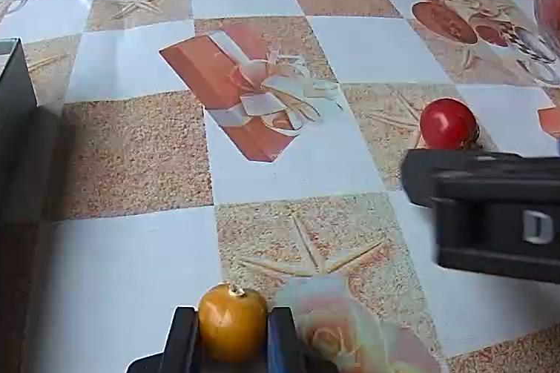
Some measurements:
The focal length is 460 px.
If paint floods the photo upward from the bottom, does the small orange fruit near (231,320) stay clear of it longer than the tomato near (449,124)?
no
Does the tomato near (449,124) fall inside the left half of the frame?
no
Would a rightward swipe starting at the small orange fruit near (231,320), as seen by the camera, head toward the tomato near (449,124)?
yes
